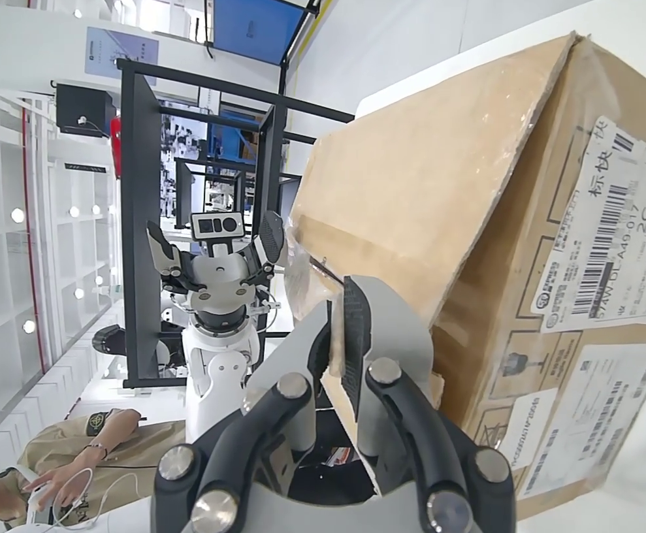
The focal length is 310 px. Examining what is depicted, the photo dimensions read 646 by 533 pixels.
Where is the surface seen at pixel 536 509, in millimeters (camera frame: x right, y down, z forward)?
(131, 151, 173)

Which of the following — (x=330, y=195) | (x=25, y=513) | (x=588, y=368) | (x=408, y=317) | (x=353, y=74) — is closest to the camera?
(x=408, y=317)

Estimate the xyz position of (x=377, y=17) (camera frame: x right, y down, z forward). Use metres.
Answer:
(0.332, -1.554, 1.992)

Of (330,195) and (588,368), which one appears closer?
(588,368)

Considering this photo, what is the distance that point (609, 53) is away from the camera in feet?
0.32

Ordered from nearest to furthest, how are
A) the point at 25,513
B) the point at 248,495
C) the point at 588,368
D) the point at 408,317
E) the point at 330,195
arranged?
the point at 248,495 < the point at 408,317 < the point at 588,368 < the point at 330,195 < the point at 25,513

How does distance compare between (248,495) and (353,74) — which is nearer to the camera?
(248,495)

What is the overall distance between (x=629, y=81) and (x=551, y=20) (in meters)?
0.25

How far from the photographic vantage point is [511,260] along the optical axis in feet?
0.37

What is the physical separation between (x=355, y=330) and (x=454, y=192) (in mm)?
72

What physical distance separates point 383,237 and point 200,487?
0.422ft

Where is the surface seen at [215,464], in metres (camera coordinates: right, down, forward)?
(-0.023, 0.042, 0.065)

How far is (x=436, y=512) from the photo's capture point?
0.179ft

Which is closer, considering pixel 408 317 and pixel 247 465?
pixel 247 465

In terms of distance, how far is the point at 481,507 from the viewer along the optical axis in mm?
57

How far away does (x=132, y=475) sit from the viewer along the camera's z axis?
3.190 ft

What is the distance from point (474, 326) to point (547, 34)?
0.32 m

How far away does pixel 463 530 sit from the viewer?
0.05 meters

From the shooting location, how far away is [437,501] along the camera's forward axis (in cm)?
5.6

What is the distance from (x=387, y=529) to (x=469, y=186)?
0.11 metres

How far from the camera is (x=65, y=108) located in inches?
130.43

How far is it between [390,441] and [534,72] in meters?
0.13

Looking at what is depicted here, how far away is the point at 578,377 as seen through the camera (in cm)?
14.4
